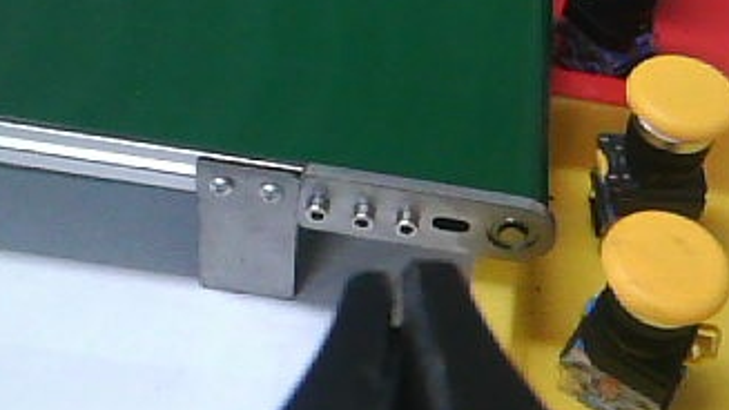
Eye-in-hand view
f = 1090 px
[INFO] the yellow button seen at (x=667, y=270) width (real): 1.4 inches
